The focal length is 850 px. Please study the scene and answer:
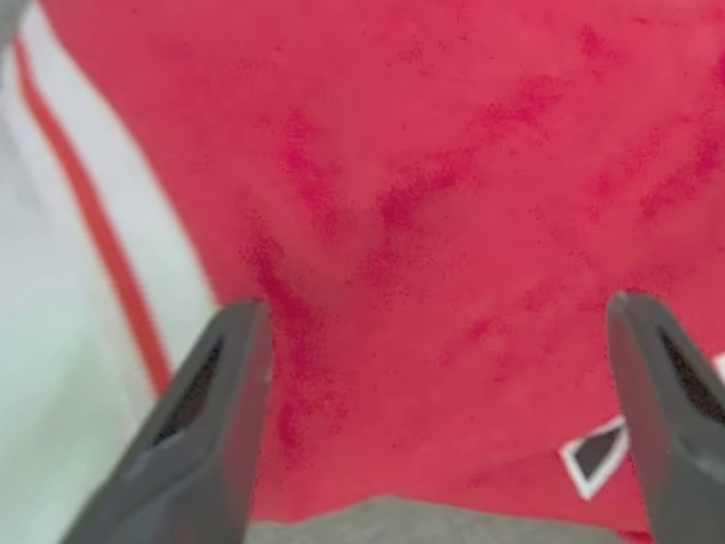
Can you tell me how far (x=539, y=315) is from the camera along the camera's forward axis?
0.151m

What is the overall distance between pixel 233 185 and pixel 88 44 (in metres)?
0.036

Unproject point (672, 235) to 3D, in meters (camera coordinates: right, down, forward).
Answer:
(0.058, -0.007, 0.153)

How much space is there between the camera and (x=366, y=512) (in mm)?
193

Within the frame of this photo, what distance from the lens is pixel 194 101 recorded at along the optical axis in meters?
0.144

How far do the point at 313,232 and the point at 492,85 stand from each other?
0.040 m

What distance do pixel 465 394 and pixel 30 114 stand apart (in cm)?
8.9

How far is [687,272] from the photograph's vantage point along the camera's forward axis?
0.154 meters

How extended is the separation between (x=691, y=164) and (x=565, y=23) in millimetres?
36

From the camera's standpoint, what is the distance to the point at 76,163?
5.65 inches

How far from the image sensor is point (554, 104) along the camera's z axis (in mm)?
147

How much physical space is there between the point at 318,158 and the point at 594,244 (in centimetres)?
5.2

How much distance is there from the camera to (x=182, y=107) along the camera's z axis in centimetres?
14.4

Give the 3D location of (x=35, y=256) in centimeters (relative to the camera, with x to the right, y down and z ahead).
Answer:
(-5.3, -0.3, 14.5)

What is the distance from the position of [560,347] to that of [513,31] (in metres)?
0.057

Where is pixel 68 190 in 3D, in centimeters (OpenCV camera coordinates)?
(-4.8, -1.4, 14.3)

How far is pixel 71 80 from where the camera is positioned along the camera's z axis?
0.146 m

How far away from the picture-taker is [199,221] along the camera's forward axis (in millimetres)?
142

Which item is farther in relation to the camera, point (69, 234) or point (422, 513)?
point (422, 513)
